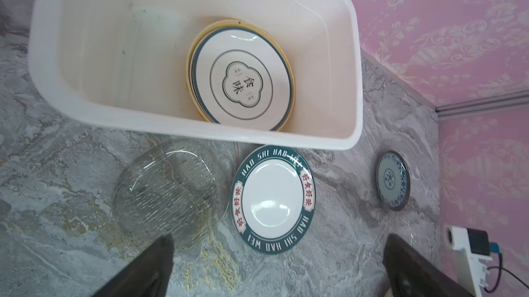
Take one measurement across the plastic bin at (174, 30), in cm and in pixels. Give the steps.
True size ≈ 33.7 cm
Edges: (32, 17), (359, 47)
Size in pixels = sqrt((359 - 32)^2 + (47 - 17)^2) = 328 px
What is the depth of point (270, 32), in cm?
40.0
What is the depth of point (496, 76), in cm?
64.8
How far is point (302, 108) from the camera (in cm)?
39.4
